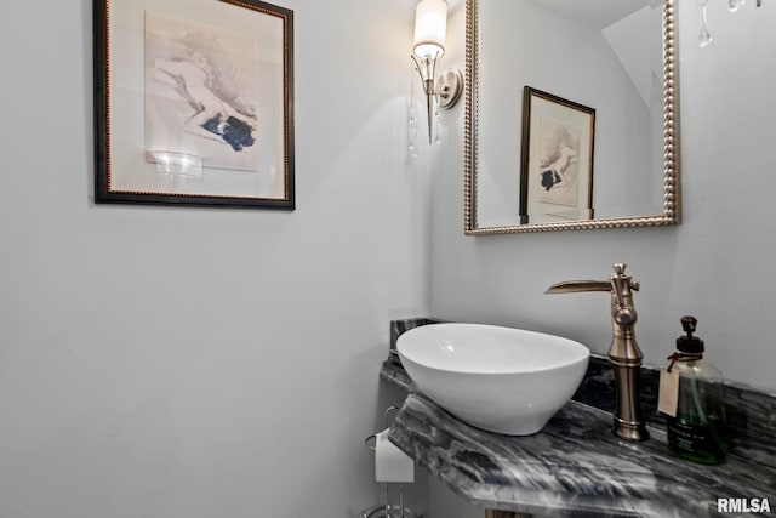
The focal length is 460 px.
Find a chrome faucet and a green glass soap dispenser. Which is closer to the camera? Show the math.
Chrome faucet: at (620, 348), depth ~ 76.0 cm
Green glass soap dispenser: at (696, 402), depth ~ 67.4 cm
Comparison: 67.4 < 76.0
Closer: green glass soap dispenser
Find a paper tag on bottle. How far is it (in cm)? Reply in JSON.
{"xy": [668, 392], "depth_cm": 69.3}
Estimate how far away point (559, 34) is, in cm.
99.4
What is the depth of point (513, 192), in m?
1.087
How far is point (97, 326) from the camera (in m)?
0.921
